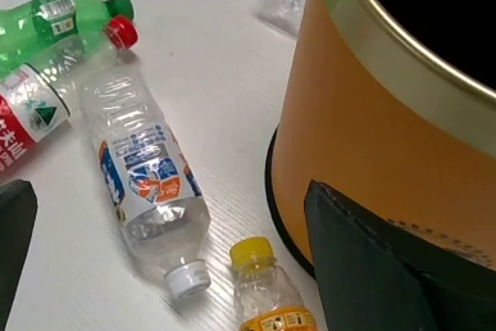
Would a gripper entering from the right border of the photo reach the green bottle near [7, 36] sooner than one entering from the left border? no
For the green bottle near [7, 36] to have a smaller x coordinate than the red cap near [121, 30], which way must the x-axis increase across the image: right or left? right
